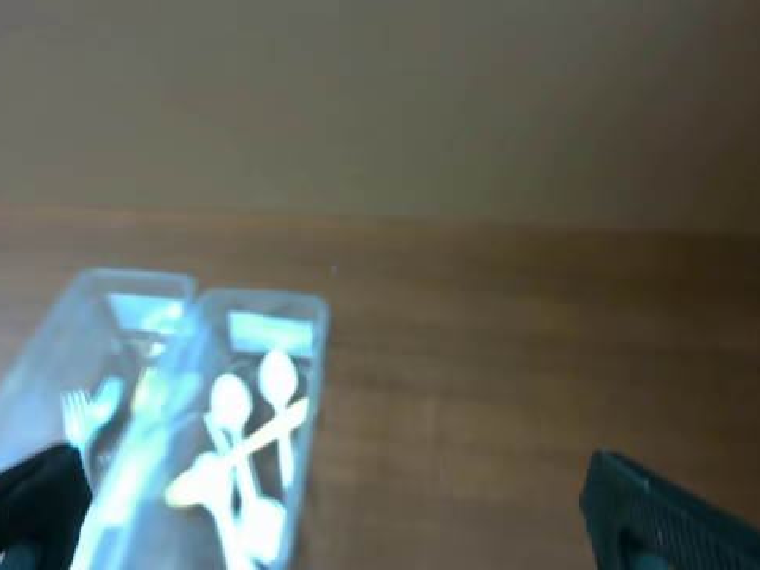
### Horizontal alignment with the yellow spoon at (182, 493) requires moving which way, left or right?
left

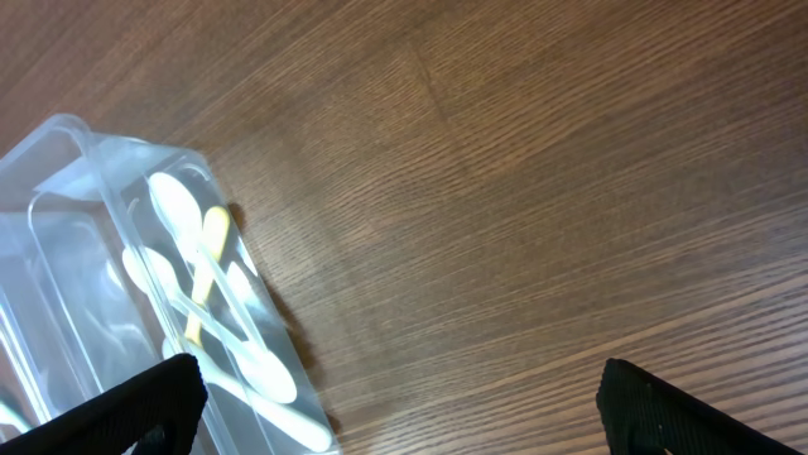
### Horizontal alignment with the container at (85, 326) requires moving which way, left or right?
left

